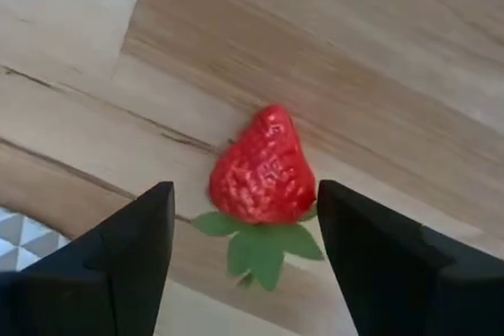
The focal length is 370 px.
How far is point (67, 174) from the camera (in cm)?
15.1
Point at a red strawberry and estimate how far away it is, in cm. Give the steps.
Location: (262, 178)
Edge pixels: (234, 144), (309, 207)
Span in the image = sqrt((309 - 234)^2 + (207 - 144)^2) = 98 px
Real span: about 3.1 cm
Depth = focal length * real span / span in the image = 370 * 3.1 / 98 = 11.7 cm
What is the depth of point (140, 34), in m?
0.114
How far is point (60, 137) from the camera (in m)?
0.142
